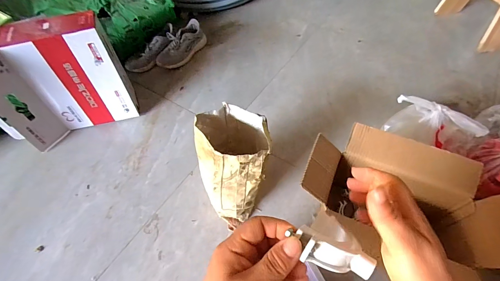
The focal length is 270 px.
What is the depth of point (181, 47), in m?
1.214
